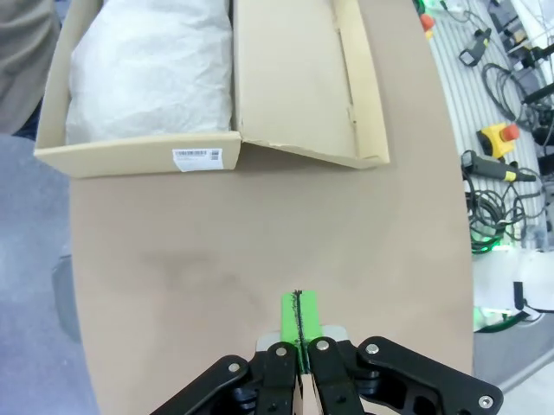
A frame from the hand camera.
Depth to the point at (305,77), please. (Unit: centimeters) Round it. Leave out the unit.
36
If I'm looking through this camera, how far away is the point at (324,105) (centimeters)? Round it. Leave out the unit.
38
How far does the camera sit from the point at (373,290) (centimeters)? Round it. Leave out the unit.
42
